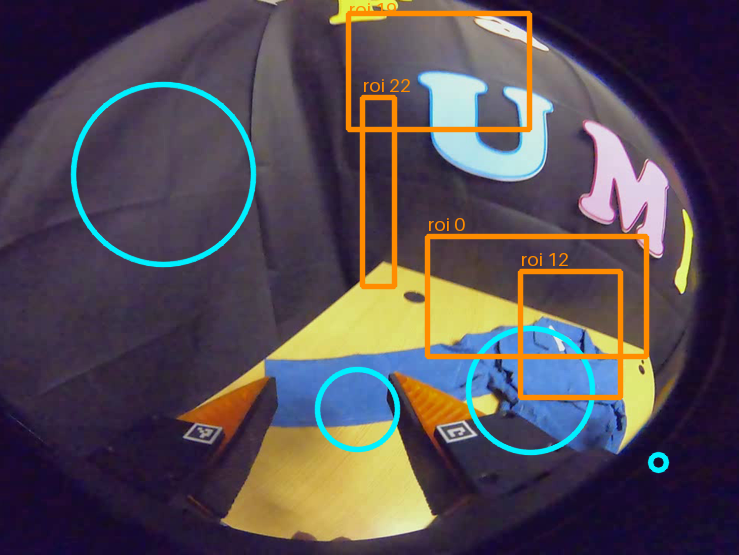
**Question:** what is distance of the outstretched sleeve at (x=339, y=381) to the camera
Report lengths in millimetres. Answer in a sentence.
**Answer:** I'd estimate 317 mm.

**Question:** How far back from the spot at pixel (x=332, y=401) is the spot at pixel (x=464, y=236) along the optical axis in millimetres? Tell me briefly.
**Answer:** About 303 mm.

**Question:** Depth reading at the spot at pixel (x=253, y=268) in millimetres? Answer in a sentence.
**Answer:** I'd estimate 663 mm.

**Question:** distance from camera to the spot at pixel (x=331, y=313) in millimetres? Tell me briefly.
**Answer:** Roughly 458 mm from the viewpoint.

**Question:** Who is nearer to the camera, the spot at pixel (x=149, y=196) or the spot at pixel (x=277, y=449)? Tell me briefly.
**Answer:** Looks like the spot at pixel (x=277, y=449).

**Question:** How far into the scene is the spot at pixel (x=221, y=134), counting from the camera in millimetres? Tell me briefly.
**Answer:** Maybe 440 mm.

